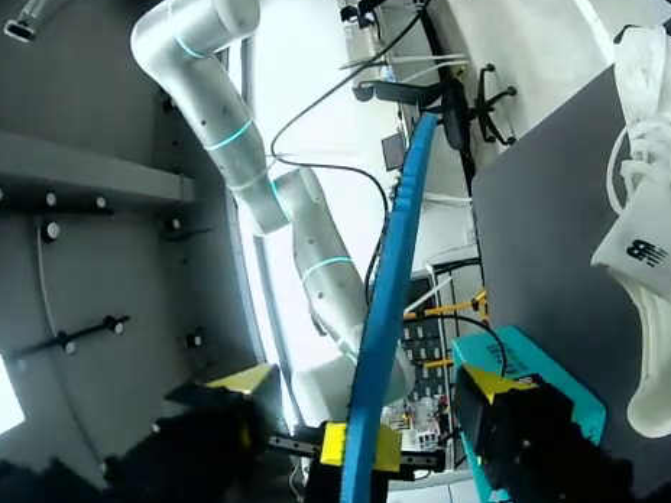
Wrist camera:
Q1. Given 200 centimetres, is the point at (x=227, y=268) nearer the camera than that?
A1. no

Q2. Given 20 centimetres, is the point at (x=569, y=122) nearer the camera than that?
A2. no

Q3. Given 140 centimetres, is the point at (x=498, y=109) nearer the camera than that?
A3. no

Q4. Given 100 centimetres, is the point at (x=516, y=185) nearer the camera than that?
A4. yes

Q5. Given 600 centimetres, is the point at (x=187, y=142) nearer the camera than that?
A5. yes

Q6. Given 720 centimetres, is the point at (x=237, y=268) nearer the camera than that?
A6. yes

